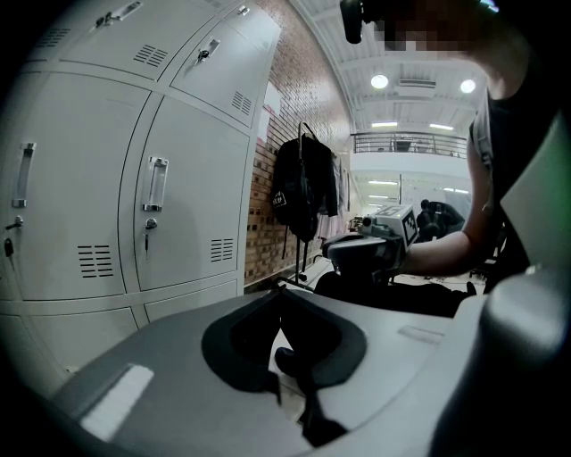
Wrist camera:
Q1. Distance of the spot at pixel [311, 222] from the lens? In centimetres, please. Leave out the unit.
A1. 91.7

